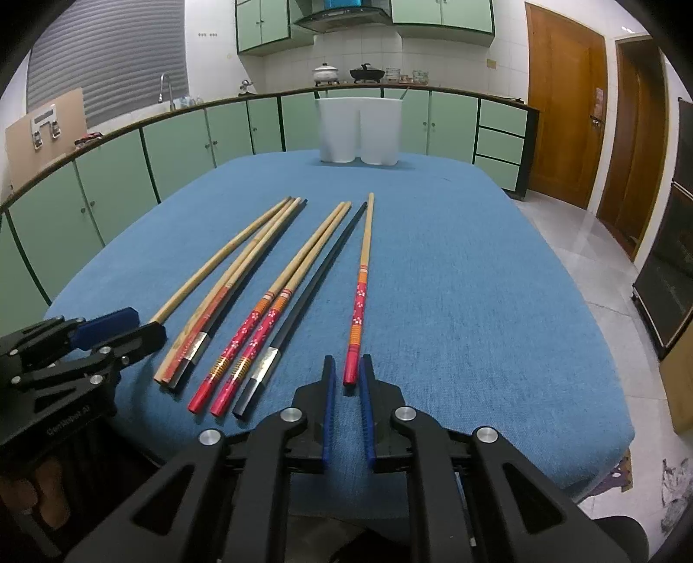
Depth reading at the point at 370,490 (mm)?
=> about 86 millimetres
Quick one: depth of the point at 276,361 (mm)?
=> about 135 millimetres
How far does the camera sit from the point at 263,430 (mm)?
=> about 69 millimetres
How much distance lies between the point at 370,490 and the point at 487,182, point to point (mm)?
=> about 456 millimetres
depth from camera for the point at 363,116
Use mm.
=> about 366 millimetres
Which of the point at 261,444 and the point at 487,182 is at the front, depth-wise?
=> the point at 261,444
